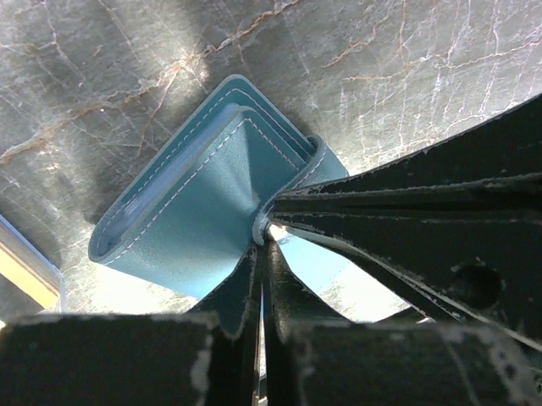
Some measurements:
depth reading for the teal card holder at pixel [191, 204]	12 centimeters
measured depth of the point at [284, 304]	8 centimeters
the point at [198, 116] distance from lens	12 centimeters
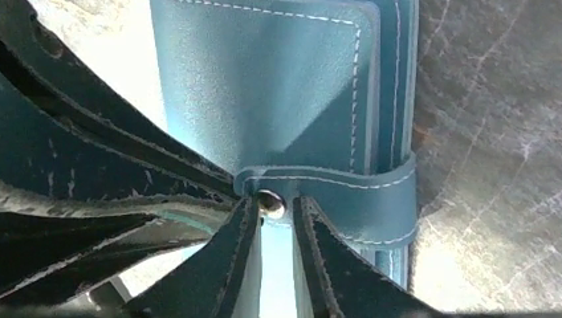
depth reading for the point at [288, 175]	15 centimeters
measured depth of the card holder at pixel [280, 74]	14 centimeters
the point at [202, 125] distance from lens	16 centimeters
